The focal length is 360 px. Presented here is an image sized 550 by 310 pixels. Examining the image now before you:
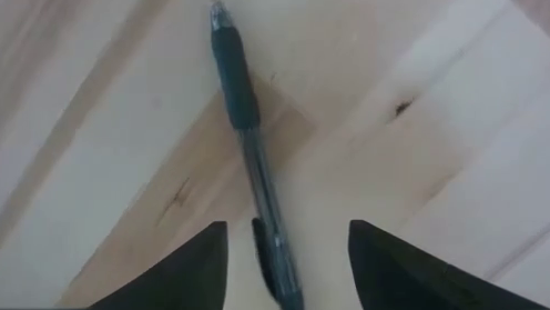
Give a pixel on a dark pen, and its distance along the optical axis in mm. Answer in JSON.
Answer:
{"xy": [255, 169], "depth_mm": 141}

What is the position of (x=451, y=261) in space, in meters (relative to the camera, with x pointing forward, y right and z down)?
(0.148, 0.072, 0.043)

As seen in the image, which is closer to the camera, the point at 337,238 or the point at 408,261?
the point at 408,261

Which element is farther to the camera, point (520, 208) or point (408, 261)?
point (520, 208)

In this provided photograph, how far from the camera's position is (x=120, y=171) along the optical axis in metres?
0.144

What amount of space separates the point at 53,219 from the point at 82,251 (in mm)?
19

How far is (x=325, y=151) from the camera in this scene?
0.140 metres

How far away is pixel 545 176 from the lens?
0.140 metres

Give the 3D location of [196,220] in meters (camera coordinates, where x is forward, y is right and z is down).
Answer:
(0.147, -0.033, 0.027)

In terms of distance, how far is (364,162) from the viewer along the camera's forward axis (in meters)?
0.141

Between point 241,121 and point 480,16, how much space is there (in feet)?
0.296

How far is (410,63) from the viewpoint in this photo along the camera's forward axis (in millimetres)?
133

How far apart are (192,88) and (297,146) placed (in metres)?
0.046

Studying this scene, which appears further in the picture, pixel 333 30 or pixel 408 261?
pixel 333 30

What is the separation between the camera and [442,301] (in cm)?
6.2

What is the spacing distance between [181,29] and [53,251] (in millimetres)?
111

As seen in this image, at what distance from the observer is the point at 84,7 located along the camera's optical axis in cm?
13.1

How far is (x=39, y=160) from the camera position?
14.3cm
